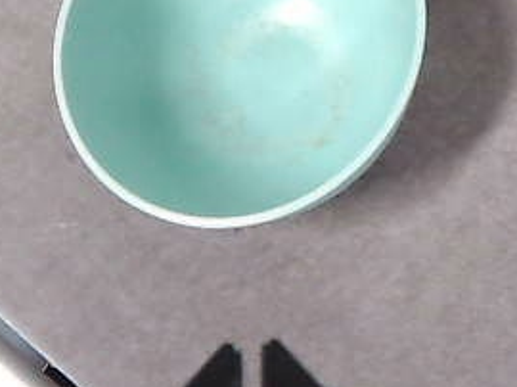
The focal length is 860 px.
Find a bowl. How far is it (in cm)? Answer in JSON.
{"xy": [238, 50], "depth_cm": 32.0}
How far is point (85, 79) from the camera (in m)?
0.282
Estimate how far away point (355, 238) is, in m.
0.296
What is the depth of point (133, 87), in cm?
30.0
